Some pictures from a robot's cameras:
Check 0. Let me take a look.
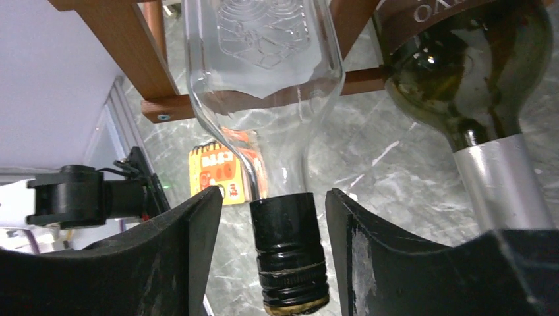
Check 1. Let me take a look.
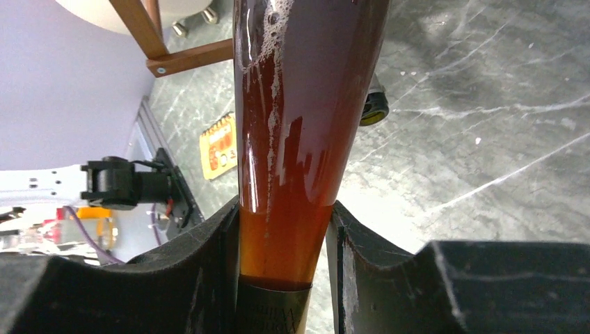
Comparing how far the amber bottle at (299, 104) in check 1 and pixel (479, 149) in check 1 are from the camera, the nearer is the amber bottle at (299, 104) in check 1.
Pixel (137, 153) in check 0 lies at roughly 523 millimetres from the camera.
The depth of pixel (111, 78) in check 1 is 698 millimetres.
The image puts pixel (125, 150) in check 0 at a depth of 572 millimetres.
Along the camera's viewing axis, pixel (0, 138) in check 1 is 646 millimetres out.
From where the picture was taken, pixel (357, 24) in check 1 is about 94 millimetres away.
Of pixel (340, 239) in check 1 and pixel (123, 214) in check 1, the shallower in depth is pixel (340, 239) in check 1.
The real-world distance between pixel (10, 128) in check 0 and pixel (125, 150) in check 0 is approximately 241 millimetres.
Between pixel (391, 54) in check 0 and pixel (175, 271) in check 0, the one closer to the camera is pixel (175, 271) in check 0.
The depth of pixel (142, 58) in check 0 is 136 millimetres.
